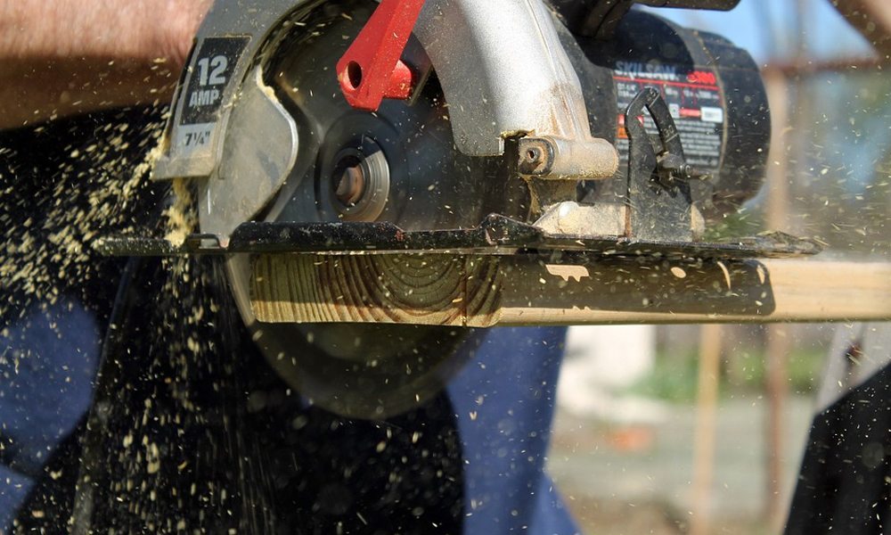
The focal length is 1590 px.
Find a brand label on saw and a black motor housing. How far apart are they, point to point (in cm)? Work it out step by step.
Brand label on saw: pixel (682, 106), depth ≈ 69.6 cm
Black motor housing: pixel (690, 97), depth ≈ 70.0 cm
Difference in the image plane ≈ 0.6 cm
Depth difference = 70.0 - 69.6 = 0.4 cm
Distance = √(difference in the image plane² + depth difference²) = √(0.6² + 0.4²) = 0.7 cm
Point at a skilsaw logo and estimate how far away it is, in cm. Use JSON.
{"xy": [647, 70], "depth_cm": 68.8}
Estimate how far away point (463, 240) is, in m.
0.566
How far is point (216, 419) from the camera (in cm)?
78.2
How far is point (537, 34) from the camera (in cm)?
60.5
